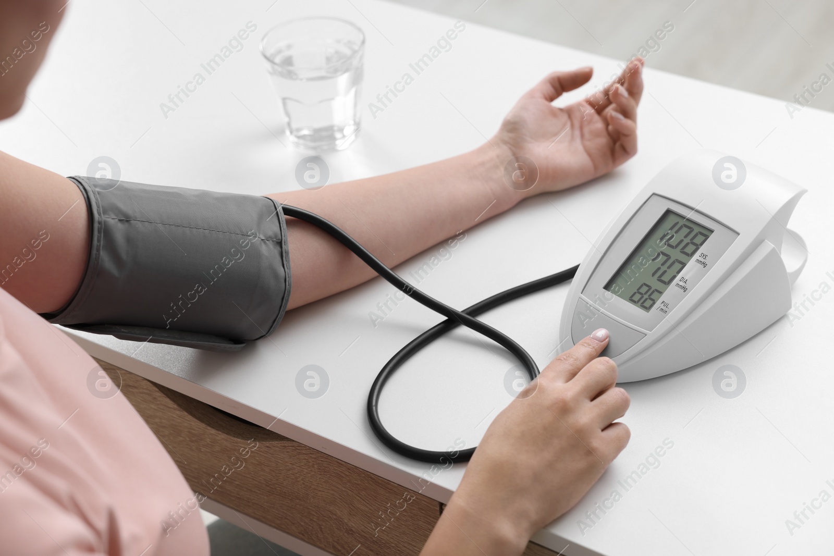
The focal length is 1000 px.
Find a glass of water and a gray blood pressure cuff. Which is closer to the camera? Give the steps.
Glass of water: at (318, 79), depth ≈ 72.8 cm
Gray blood pressure cuff: at (180, 266), depth ≈ 59.2 cm
Compare the depths: 59.2 < 72.8
Closer: gray blood pressure cuff
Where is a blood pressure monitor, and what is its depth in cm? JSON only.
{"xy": [688, 267], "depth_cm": 56.6}
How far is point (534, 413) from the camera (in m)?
0.54
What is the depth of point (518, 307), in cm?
61.8
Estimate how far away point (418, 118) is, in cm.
78.1
